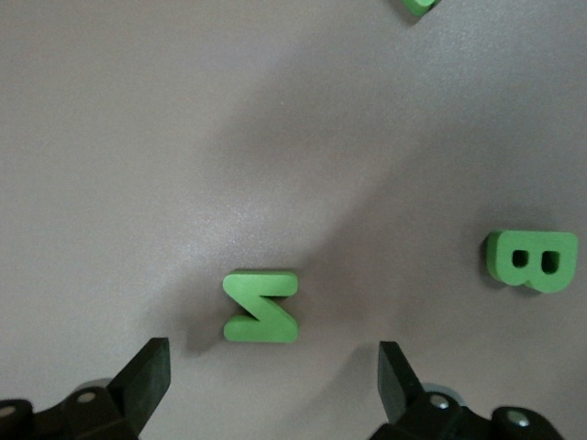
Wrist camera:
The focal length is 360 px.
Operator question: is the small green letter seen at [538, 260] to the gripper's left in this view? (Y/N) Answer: N.
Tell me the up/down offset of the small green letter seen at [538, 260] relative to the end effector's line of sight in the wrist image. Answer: 49 millimeters up.
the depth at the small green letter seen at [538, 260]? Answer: 143 millimeters.
